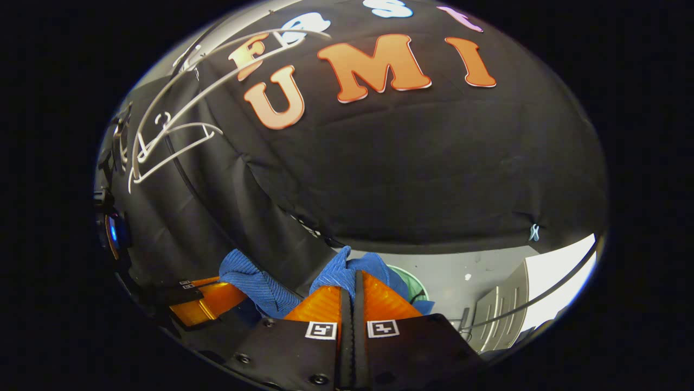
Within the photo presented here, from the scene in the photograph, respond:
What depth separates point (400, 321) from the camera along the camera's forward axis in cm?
6.5

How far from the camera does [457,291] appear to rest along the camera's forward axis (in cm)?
78.4

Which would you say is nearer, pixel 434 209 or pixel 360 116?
pixel 360 116

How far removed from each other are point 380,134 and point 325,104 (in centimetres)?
26.0

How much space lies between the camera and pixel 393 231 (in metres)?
1.015

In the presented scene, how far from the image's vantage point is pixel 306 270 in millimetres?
1190

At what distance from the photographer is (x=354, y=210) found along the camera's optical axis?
0.966 m

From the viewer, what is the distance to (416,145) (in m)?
0.634

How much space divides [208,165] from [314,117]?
68.8 cm

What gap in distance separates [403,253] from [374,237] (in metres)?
0.271

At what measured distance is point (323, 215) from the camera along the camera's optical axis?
105.9 cm

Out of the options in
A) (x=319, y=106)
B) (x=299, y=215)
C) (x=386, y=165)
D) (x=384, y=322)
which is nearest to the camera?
(x=384, y=322)

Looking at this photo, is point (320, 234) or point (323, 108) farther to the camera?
point (320, 234)

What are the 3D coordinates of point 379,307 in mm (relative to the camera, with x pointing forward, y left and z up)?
(88, -20, -76)

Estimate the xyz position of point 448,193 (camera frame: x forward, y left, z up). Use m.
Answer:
(0.748, -0.489, 0.035)

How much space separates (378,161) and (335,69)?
477mm

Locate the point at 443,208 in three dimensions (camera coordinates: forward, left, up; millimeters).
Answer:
(812, -498, -50)

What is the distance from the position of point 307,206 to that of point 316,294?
0.960 m

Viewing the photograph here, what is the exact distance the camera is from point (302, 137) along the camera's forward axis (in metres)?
0.713

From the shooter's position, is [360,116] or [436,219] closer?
[360,116]

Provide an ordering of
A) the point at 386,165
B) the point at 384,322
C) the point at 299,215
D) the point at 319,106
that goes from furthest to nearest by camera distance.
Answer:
1. the point at 299,215
2. the point at 386,165
3. the point at 319,106
4. the point at 384,322

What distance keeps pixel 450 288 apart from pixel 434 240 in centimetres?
39.4

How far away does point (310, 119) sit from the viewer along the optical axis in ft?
2.102
